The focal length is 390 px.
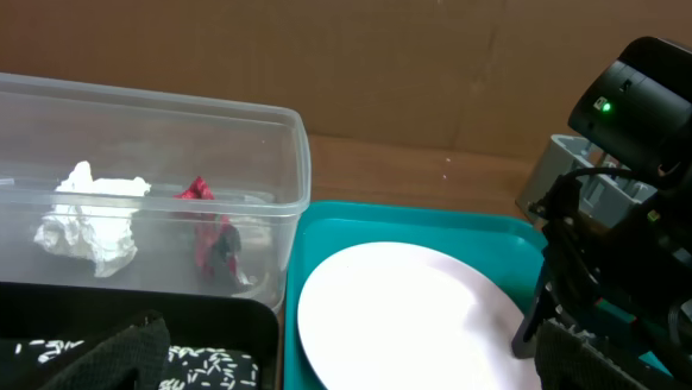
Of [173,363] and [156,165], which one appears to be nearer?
[173,363]

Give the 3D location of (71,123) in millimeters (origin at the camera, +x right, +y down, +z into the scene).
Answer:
(-258, -68, 367)

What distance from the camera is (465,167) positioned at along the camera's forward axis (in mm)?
621

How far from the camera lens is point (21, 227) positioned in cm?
23.1

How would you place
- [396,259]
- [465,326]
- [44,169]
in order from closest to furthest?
[465,326] < [396,259] < [44,169]

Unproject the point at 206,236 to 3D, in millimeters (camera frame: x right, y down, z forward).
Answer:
(-88, 26, 245)

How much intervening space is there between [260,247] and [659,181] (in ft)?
0.78

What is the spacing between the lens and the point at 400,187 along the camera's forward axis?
52.1 centimetres

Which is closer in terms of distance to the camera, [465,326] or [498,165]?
[465,326]

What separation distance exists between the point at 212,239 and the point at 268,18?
0.39 metres

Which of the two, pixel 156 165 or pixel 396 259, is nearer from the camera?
pixel 396 259

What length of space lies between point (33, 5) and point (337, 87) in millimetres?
398

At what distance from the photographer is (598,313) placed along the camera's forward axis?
0.724 ft

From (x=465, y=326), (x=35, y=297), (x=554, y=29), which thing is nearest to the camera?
(x=35, y=297)

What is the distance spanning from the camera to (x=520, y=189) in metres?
0.58

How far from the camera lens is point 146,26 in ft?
1.70

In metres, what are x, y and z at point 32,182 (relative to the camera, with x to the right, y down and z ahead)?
(-0.306, -0.012, 0.381)

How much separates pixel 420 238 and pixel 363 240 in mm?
67

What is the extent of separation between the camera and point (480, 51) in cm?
58.2

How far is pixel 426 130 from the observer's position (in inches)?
25.19

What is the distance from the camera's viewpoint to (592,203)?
1.377 feet

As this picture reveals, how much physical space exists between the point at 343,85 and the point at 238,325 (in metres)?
0.42

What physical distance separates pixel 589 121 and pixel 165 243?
0.27 metres
